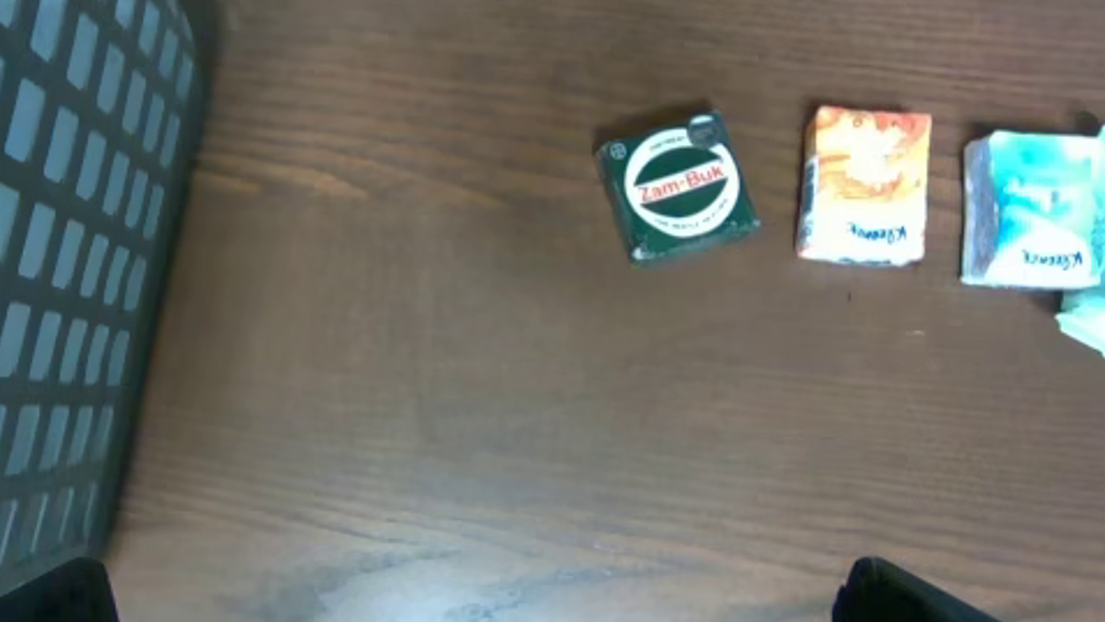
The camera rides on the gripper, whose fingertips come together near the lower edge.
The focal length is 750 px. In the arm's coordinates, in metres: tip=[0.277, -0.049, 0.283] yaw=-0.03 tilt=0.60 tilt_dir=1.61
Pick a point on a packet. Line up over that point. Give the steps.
Packet: at (865, 181)
Going straight down, the gripper lands at: (489, 486)
Error right in the picture ≈ 0.184 m
Error up in the picture ≈ 0.151 m
Picture right, in the arm's axes = (cos(yaw), sin(yaw)) = (cos(-0.03), sin(-0.03)) = (1.000, -0.030)
Picture up, in the arm's axes = (-sin(yaw), cos(yaw)) = (0.030, 1.000)
Move = error right × picture right + error up × picture up = 0.184 × (1.000, -0.030) + 0.151 × (0.030, 1.000) = (0.189, 0.145) m
New position = tip + move = (0.277, -0.049) + (0.189, 0.145) = (0.466, 0.096) m
Distance to move = √(0.189² + 0.145²) = 0.238 m
Lined up before the move (within 0.02 m)? 0.238 ≥ 0.02, so no
